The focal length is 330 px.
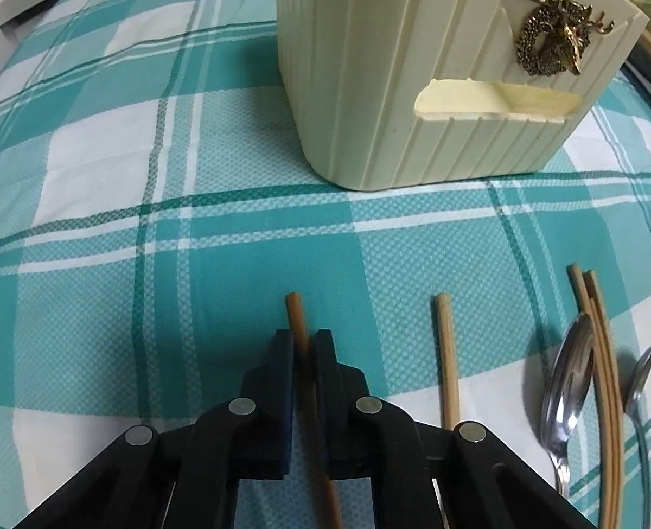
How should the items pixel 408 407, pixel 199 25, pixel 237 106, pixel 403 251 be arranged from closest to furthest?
1. pixel 408 407
2. pixel 403 251
3. pixel 237 106
4. pixel 199 25

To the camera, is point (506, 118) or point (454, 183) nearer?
point (506, 118)

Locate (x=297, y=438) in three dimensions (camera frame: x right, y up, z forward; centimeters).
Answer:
(-1.0, -6.4, 11.2)

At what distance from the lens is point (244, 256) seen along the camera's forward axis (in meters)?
0.137

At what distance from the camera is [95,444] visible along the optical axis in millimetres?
100

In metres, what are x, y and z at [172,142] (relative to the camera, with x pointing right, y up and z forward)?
(-0.081, 0.065, 0.158)

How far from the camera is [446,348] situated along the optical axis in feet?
0.414

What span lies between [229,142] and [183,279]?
7.6 cm

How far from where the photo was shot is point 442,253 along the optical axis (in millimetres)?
144

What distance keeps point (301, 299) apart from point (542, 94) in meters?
0.139

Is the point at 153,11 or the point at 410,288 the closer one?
the point at 410,288

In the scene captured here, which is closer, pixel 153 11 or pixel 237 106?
pixel 237 106

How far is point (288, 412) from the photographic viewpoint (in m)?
0.081

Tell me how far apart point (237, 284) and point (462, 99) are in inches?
4.50

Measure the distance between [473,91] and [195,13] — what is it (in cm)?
25.7

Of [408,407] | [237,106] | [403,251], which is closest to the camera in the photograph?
[408,407]

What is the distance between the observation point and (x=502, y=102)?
0.110 metres

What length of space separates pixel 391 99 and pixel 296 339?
0.093 meters

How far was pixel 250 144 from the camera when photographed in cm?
16.0

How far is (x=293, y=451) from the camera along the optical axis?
0.359ft

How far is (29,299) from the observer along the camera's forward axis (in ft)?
0.390

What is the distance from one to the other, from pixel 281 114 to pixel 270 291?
9.9cm

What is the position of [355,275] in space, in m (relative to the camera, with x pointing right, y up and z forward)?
(0.012, -0.005, 0.137)
